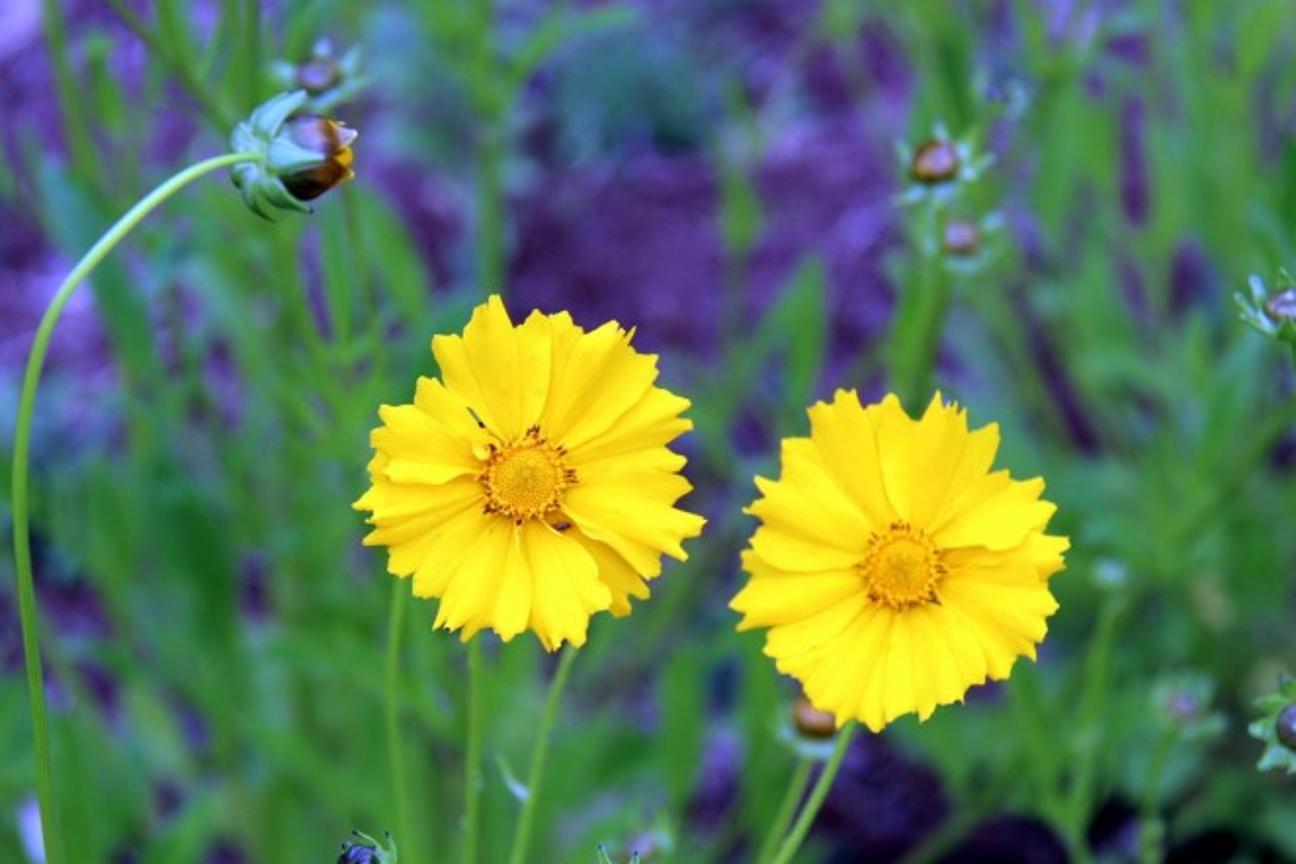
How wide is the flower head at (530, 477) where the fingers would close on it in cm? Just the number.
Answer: 4.8
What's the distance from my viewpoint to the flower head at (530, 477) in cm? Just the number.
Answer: 38.6
